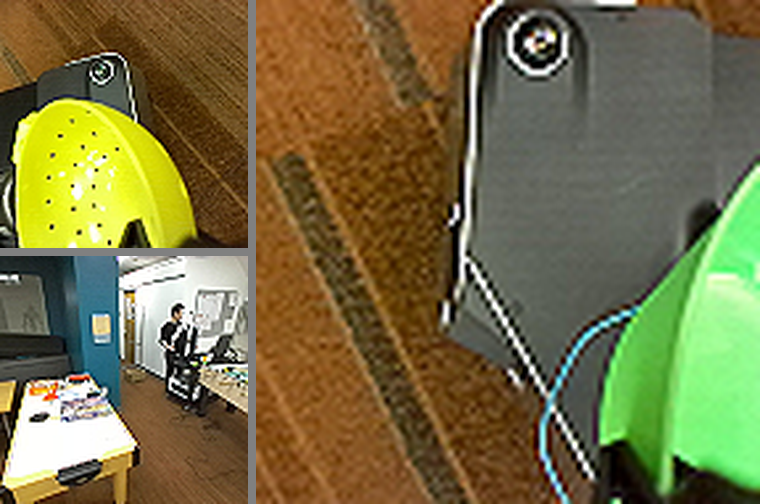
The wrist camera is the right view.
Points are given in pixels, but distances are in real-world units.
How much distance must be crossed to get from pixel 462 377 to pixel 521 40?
47.4cm

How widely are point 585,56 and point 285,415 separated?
0.612m

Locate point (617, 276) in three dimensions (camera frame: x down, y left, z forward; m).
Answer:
(0.020, -0.093, 0.406)

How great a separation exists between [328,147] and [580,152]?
1.376 feet

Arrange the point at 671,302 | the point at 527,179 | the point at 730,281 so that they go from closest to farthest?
the point at 671,302 → the point at 730,281 → the point at 527,179

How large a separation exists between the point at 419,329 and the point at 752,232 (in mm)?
594

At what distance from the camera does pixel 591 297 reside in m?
0.402

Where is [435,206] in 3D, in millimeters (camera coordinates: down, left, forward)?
(-65, 102, 706)

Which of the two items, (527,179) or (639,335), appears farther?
(527,179)

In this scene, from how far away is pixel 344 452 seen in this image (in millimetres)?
704

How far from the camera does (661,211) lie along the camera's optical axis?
0.415 m

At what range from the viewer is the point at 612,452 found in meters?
0.131

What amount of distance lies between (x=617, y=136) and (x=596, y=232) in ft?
0.291

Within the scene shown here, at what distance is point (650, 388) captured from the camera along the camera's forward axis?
135mm

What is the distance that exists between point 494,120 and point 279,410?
529mm

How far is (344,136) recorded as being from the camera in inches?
27.37

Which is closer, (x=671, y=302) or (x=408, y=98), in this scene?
(x=671, y=302)

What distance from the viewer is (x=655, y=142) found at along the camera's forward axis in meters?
0.422

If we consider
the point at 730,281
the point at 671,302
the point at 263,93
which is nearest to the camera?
the point at 671,302

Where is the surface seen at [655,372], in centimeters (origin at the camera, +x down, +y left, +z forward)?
(3.4, -4.2, 13.5)

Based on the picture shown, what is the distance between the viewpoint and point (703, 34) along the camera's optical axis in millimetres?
437

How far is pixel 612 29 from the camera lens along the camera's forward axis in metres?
0.429

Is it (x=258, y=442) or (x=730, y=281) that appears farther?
(x=258, y=442)
